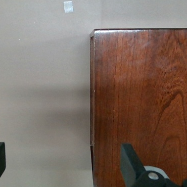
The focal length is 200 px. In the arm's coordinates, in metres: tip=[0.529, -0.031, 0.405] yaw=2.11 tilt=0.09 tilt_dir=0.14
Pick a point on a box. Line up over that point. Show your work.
Box: pixel (166, 106)
Going straight down, the gripper lands at: (77, 70)
Error right in the image ~ 0.172 m
Error up in the image ~ -0.040 m
Image right, in the arm's axes = (cos(yaw), sin(yaw)) = (cos(2.11), sin(2.11)) = (-0.513, 0.858)
Image up, in the arm's axes = (-sin(yaw), cos(yaw)) = (-0.858, -0.513)
Move = error right * image right + error up * image up = 0.172 * (-0.513, 0.858) + (-0.040) * (-0.858, -0.513) = (-0.054, 0.168) m
Goal = tip + move = (0.529, -0.031) + (-0.054, 0.168) = (0.475, 0.137) m
Distance to move = sqrt((-0.054)**2 + 0.168**2) = 0.176 m
Lined up before moving (within 0.02 m)? 0.176 >= 0.02, so no
